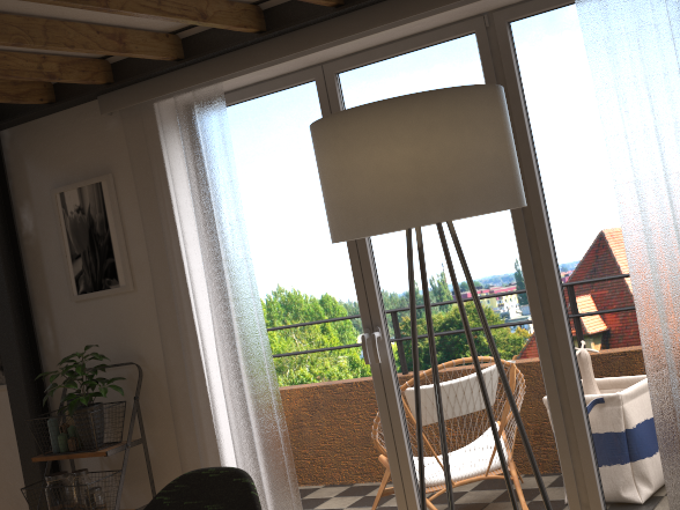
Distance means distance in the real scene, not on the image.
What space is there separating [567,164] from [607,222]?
277 millimetres

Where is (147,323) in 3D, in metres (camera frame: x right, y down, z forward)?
(-0.92, 0.33, 4.94)

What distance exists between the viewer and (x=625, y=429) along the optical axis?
403 centimetres

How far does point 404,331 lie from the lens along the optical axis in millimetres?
4491

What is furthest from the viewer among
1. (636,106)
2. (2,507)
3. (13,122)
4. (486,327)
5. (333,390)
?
(2,507)

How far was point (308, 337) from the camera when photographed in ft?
15.6

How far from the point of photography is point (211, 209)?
465 centimetres

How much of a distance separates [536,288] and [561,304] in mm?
121

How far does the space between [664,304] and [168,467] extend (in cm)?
255

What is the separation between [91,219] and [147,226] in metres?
0.38

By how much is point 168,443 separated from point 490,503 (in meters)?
1.58

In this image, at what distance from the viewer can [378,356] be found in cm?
448

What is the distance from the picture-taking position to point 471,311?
4.31m

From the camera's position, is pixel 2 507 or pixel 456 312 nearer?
pixel 456 312

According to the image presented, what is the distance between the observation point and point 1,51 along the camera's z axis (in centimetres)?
420

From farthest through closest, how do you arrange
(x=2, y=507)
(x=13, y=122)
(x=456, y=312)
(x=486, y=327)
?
(x=2, y=507) > (x=13, y=122) > (x=456, y=312) > (x=486, y=327)

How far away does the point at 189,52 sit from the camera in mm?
4501

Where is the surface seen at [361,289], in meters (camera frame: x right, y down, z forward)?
(0.10, 0.15, 4.56)

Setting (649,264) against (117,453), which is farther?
(117,453)

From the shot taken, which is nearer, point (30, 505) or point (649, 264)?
point (649, 264)

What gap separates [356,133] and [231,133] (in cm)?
274

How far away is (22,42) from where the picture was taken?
12.2 ft

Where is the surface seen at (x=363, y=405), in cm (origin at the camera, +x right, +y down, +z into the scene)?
(11, 68, 463)
